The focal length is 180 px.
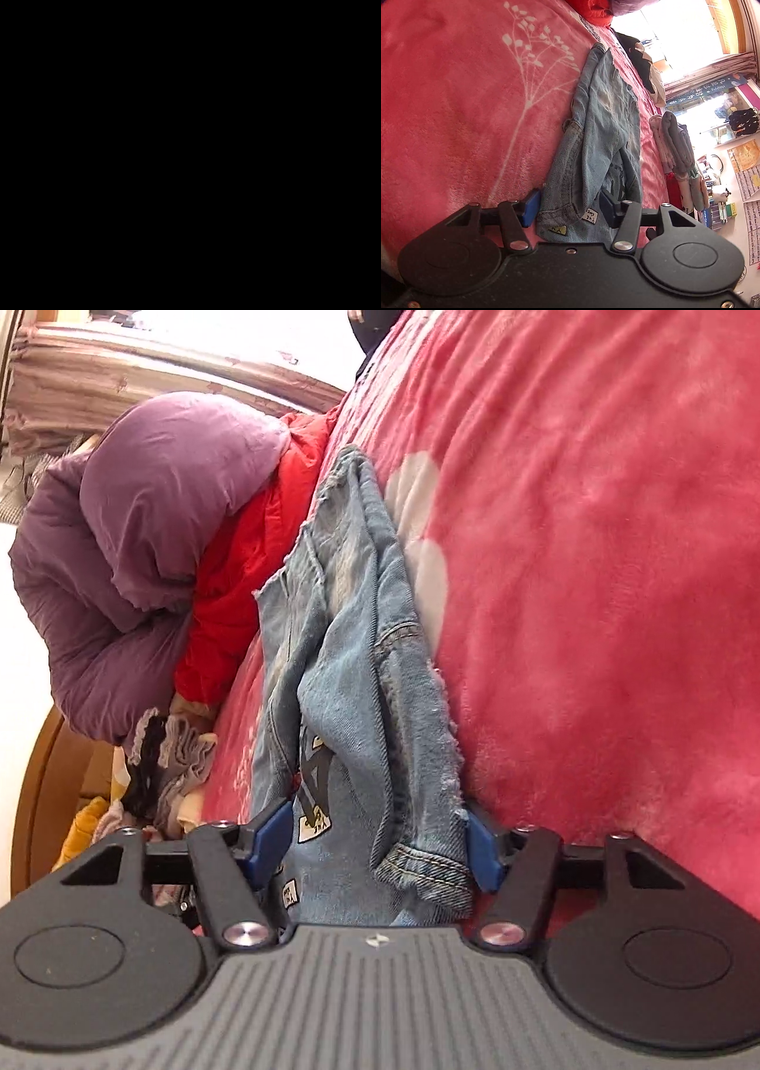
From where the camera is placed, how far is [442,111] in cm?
8.9

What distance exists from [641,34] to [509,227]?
363.9cm

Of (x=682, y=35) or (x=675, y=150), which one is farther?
(x=682, y=35)

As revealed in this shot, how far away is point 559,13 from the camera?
27.3cm

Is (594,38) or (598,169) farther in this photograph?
(594,38)

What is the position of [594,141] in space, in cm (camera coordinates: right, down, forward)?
(2.6, -1.3, 19.9)

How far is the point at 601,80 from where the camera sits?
0.949ft

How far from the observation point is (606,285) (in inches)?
1.62

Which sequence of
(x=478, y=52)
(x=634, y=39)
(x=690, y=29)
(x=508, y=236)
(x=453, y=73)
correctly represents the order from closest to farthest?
(x=508, y=236)
(x=453, y=73)
(x=478, y=52)
(x=634, y=39)
(x=690, y=29)

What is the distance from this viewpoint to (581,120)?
0.20 meters

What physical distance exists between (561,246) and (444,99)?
11.2cm

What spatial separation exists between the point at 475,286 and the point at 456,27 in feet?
0.59

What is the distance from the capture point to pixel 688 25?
202.4 centimetres

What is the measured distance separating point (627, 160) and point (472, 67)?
0.808 feet

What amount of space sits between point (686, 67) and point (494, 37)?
2.65 meters

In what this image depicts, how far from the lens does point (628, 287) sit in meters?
0.04

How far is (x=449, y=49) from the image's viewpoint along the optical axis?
9.6 centimetres

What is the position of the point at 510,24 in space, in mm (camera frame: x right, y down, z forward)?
(-73, -153, 161)

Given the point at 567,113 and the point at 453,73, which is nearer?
the point at 453,73

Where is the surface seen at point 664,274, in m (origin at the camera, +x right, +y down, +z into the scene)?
(0.030, 0.039, 0.040)

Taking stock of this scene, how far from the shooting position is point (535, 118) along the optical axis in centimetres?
16.1

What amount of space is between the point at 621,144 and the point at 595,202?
105 mm

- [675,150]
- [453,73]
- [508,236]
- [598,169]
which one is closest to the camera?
[508,236]
